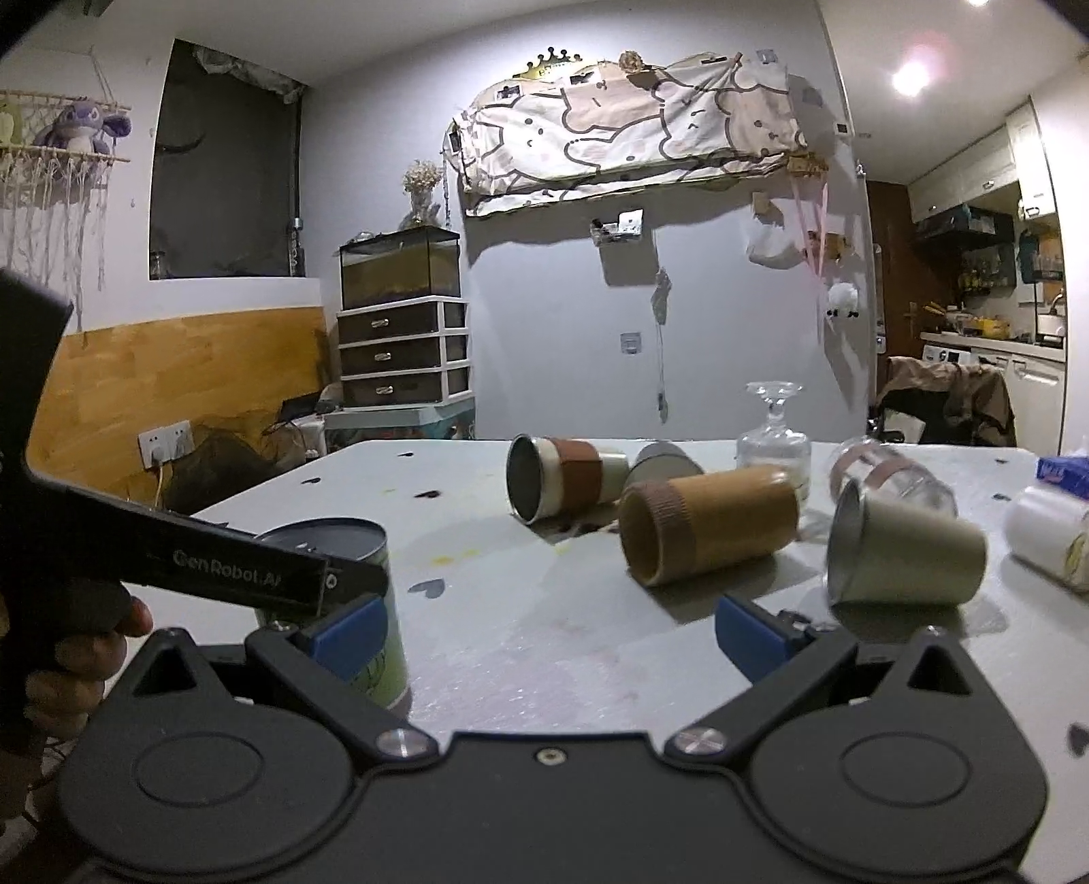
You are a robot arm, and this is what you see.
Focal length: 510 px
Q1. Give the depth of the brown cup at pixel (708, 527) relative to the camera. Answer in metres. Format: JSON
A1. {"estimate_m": 0.316}

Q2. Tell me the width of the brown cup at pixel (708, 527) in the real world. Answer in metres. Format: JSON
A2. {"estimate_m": 0.067}

